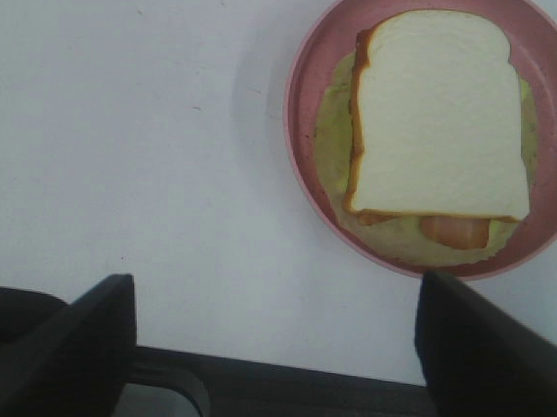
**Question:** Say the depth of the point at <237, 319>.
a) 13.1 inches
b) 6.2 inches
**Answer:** a) 13.1 inches

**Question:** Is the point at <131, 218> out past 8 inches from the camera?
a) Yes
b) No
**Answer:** a) Yes

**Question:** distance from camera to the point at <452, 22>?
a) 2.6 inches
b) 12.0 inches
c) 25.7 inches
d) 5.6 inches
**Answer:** b) 12.0 inches

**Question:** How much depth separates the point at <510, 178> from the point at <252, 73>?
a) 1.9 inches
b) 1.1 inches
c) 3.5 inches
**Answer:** a) 1.9 inches

